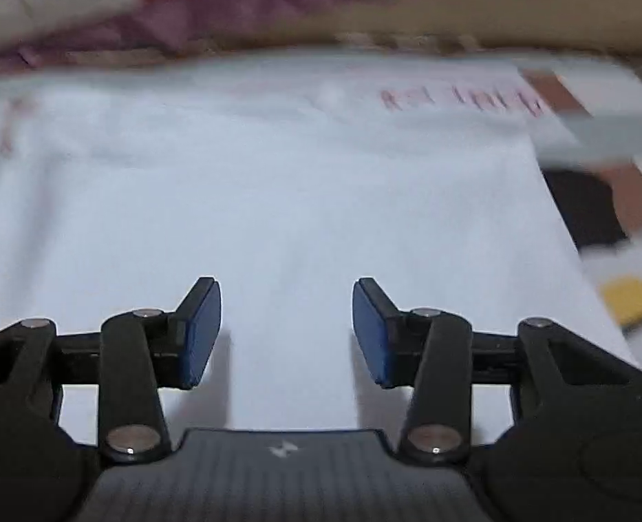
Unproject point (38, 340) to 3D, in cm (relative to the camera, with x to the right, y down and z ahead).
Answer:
(-5.1, 1.6, 8.5)

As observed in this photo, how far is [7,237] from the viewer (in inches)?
9.33

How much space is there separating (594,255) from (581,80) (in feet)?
0.784

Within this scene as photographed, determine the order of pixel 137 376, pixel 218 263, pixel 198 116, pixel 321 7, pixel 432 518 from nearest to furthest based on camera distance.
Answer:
1. pixel 432 518
2. pixel 137 376
3. pixel 218 263
4. pixel 198 116
5. pixel 321 7

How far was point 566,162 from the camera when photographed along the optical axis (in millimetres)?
354

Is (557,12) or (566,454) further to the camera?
(557,12)

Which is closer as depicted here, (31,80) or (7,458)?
(7,458)

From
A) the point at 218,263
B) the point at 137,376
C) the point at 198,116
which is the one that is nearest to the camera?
the point at 137,376

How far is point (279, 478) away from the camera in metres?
0.061

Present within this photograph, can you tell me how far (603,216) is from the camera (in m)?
0.320

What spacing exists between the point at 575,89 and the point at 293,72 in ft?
0.886

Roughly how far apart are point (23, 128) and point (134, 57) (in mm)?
117

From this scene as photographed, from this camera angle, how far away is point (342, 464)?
6.4 centimetres

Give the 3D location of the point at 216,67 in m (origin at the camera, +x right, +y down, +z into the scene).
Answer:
(-0.081, -0.149, 0.375)

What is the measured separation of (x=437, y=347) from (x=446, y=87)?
35.2 cm

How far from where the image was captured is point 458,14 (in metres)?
0.429

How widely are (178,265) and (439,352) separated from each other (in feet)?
0.592

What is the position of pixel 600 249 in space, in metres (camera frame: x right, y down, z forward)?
(0.181, -0.001, 0.301)

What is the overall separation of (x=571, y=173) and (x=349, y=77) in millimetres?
187

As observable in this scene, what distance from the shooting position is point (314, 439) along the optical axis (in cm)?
6.9

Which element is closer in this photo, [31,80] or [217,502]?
[217,502]

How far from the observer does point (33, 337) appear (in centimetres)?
8.6

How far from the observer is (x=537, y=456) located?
62 millimetres
